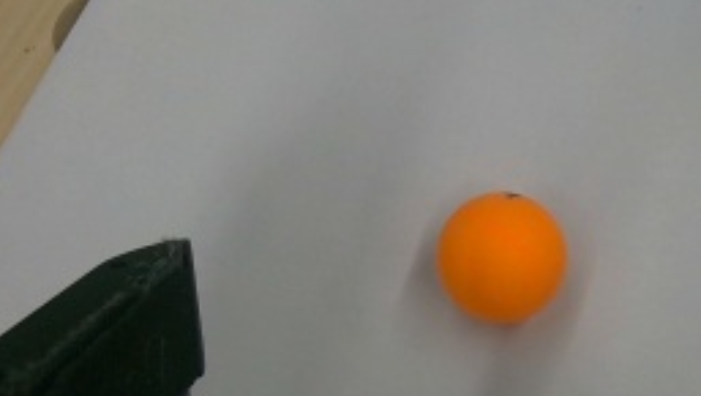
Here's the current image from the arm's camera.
In this image, the depth of the point at (x=12, y=263) is roughly 10.5 inches.
In this image, the depth of the ball at (x=503, y=258) is roughly 6.6 inches.
In this image, the depth of the point at (x=538, y=266) is roughly 6.6 inches.
In this image, the depth of the point at (x=421, y=350) is roughly 8.0 inches.
In this image, the depth of the point at (x=31, y=389) is roughly 2.4 inches.
In this image, the depth of the point at (x=440, y=31) is roughly 9.8 inches.
